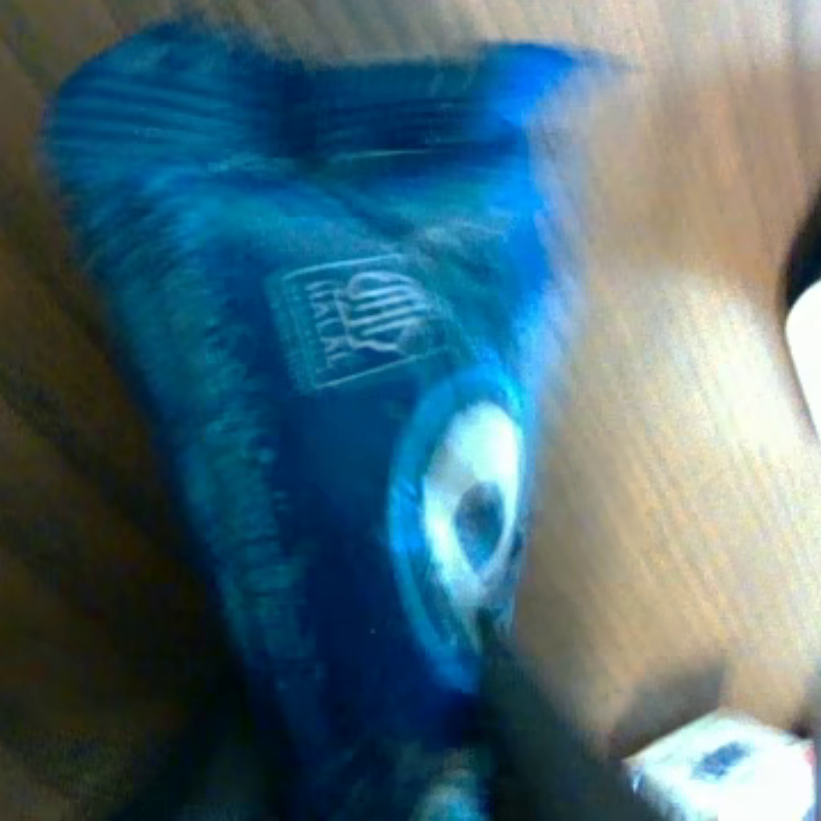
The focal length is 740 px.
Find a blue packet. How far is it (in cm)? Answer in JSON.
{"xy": [303, 202], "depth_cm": 7.5}
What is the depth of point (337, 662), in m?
0.07
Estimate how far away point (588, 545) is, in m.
0.15
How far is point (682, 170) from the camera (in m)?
0.15
